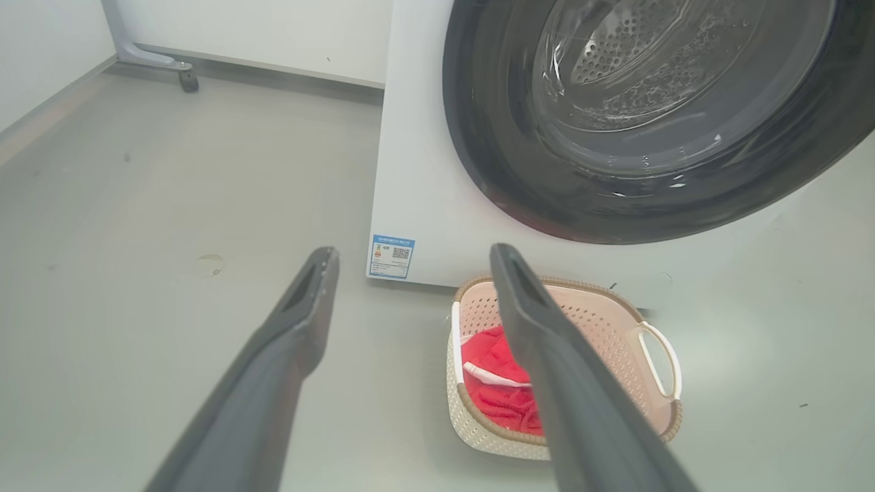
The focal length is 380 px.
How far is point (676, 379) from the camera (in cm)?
50.3
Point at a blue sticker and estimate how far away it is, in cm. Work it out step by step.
Position in the image: (390, 256)
Endpoints: (370, 255), (411, 261)
Size in pixels = √((411 − 370)² + (261 − 255)²) = 41 px
Actual size ≈ 7.1 cm
Depth = focal length × actual size ÷ size in pixels = 380 × 7.1 ÷ 41 = 65.8 cm
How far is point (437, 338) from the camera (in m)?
0.675
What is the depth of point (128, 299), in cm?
63.2
